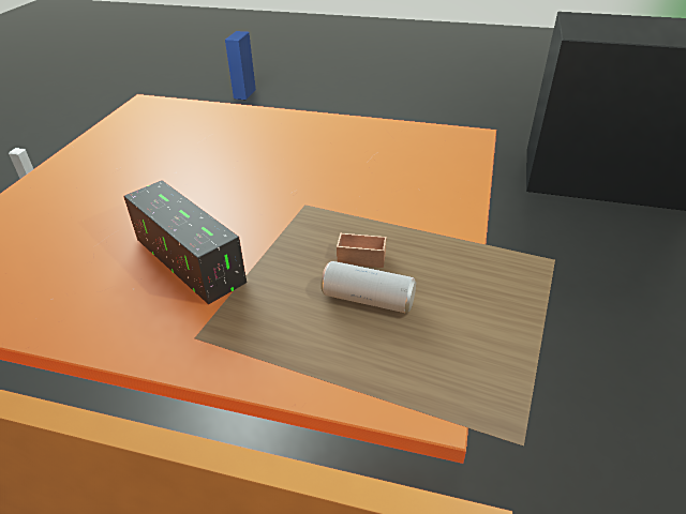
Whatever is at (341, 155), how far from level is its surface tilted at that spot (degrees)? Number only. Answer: 0
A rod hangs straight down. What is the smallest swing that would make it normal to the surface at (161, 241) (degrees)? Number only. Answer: 90
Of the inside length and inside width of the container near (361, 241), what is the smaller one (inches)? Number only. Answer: 1.3
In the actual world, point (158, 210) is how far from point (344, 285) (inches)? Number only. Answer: 12.7
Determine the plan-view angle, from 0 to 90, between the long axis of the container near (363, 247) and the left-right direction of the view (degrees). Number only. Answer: 9
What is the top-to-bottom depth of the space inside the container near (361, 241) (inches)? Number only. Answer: 1.3
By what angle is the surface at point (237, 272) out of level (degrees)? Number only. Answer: 90
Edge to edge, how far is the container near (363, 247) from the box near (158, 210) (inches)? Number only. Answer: 5.9
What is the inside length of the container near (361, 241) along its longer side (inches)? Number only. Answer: 2.8
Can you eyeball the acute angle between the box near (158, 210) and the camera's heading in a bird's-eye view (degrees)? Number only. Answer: 43
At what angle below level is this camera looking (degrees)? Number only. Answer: 39
